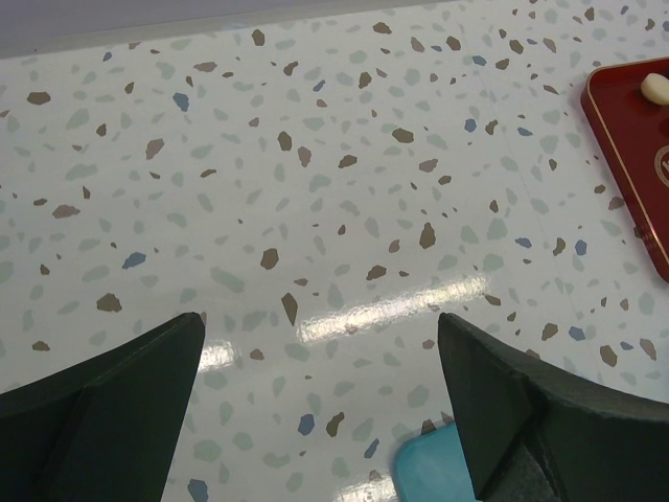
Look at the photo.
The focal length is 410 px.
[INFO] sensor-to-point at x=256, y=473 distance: 0.30 m
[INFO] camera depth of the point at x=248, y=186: 0.36 m
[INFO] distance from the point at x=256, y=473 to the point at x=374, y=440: 0.09 m
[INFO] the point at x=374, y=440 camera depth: 0.31 m
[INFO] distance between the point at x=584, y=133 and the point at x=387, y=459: 0.37 m
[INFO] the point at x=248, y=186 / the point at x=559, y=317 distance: 0.30 m
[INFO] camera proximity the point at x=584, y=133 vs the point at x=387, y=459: the point at x=387, y=459
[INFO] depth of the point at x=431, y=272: 0.36 m
